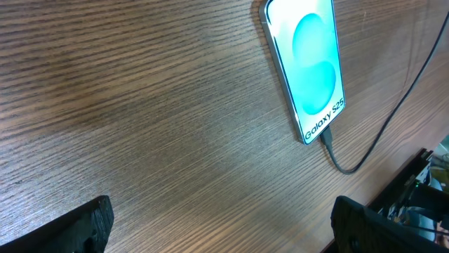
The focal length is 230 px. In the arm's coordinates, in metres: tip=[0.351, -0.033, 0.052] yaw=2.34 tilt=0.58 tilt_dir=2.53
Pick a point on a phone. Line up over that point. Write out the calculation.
Phone: pixel (298, 20)
Going straight down, the gripper lands at: (166, 147)
Offset right in the image ≈ 0.105 m
Offset up in the image ≈ 0.081 m
Image right, in the arm's axes = (cos(yaw), sin(yaw)) = (cos(2.34), sin(2.34)) = (-0.696, 0.718)
Image up, in the arm's axes = (-sin(yaw), cos(yaw)) = (-0.718, -0.696)
Move = offset right × image right + offset up × image up = 0.105 × (-0.696, 0.718) + 0.081 × (-0.718, -0.696) = (-0.131, 0.019) m
Target = tip + move = (0.351, -0.033) + (-0.131, 0.019) = (0.220, -0.014) m
Length of the move = √((-0.131)² + 0.019²) = 0.132 m
Lined up before moving (within 0.02 m)? 0.132 ≥ 0.02, so no
